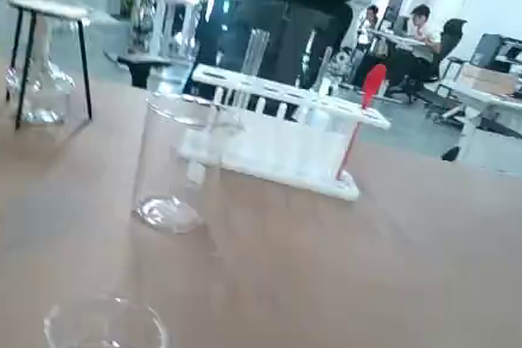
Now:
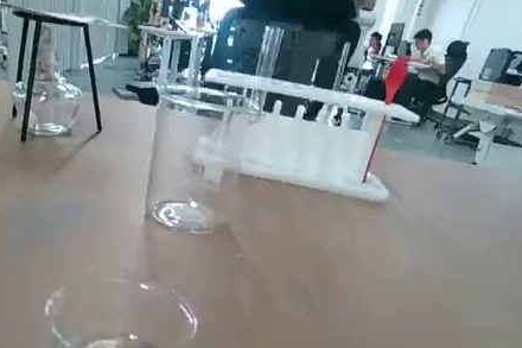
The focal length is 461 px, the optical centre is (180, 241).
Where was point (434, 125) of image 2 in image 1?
[425, 104]
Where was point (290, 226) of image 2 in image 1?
[264, 225]
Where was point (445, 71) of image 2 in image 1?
[439, 50]
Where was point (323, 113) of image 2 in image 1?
[303, 113]
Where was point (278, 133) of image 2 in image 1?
[259, 131]
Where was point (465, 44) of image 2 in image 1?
[462, 22]
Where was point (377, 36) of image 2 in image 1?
[375, 9]
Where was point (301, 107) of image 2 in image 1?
[283, 106]
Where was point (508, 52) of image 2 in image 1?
[499, 39]
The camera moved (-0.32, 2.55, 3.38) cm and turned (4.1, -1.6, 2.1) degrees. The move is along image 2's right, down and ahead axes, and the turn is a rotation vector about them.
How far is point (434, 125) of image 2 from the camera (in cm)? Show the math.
Same point in image 1: (425, 104)
Lens distortion: small
With the camera's turn undone = (425, 104) rotated by (-4.1, 1.6, -2.1) degrees = (432, 128)
Parallax in y = 128 - 125 = 3 px, too small to triangulate
Estimated depth ≈ 583.5 cm
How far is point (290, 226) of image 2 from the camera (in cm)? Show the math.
Same point in image 1: (264, 225)
Lens distortion: small
With the camera's turn undone = (264, 225) rotated by (-4.1, 1.6, -2.1) degrees = (277, 255)
Parallax in y = 255 - 226 = 29 px
Pixels from centre = 255 - 241 = 14 px
Depth = (focal length * move down - pixels from centre * move ahead) / parallax = (461 * 2.55 - 14 * 3.38) / 29 = (1175.55 - 47.32) / 29 = 1128.23 / 29 = 38.9 cm
